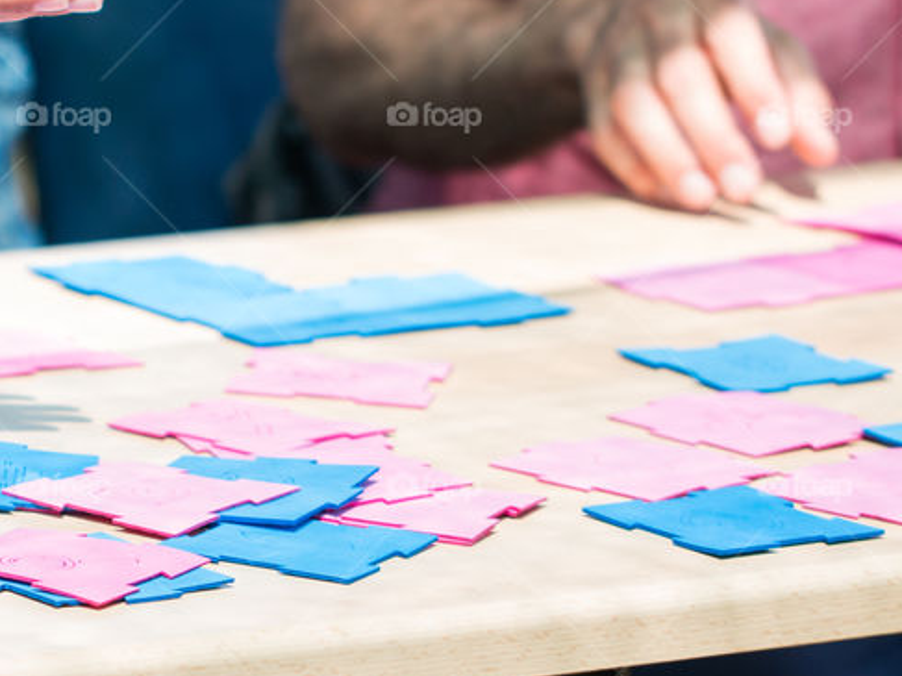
The distance between the lens and the spot at pixel x=106, y=212 is 1.85 meters.
The direct distance between the chair backrest seen at x=160, y=12 and the pink paper square seen at x=149, y=495 works out to 0.80 meters.
Between the pink paper square seen at x=149, y=495 and the spot at pixel x=843, y=65, the one more in the foreground is the pink paper square seen at x=149, y=495.
The chair backrest seen at x=160, y=12 is at a depth of 1.84 meters.
Along the camera's viewing axis, the spot at pixel x=795, y=441 is 1.14 meters out.
Seen from the camera, the spot at pixel x=621, y=128 lies at a depth of 1.52 meters.
A straight line from the spot at pixel x=621, y=128 to the spot at pixel x=795, y=441 would be 0.40 meters long.
